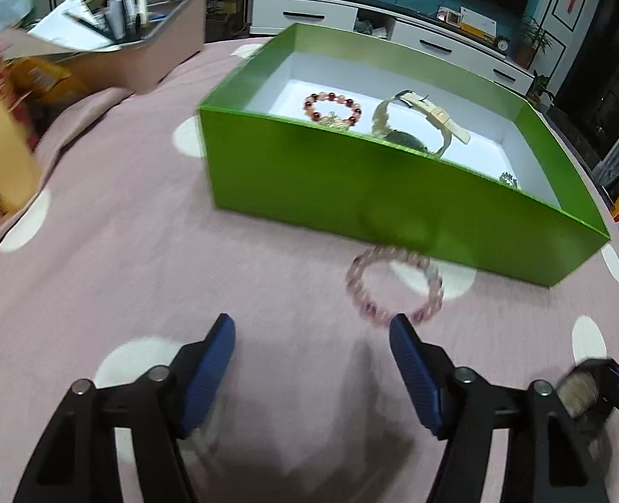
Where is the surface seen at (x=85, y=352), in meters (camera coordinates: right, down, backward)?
(-0.123, 0.057, -0.114)

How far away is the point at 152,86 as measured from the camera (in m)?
0.26

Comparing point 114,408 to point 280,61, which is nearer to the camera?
point 114,408

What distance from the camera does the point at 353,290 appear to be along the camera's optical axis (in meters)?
0.16

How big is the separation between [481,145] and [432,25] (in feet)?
5.41

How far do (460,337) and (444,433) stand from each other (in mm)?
102

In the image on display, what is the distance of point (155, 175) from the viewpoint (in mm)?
186

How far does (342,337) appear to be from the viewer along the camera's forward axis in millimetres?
144

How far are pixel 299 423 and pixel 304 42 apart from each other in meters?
0.32

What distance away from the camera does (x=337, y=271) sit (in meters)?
0.16

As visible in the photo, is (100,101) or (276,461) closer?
(276,461)

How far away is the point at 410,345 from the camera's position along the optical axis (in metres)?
0.10

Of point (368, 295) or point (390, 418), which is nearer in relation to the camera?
point (390, 418)

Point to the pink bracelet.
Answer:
[395, 285]

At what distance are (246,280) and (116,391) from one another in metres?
0.10

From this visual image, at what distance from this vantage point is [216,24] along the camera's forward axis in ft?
3.67

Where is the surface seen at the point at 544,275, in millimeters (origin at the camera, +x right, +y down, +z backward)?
(181, 20, -166)

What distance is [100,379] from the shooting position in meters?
0.11

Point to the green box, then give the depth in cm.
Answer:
(385,191), 13.8 cm
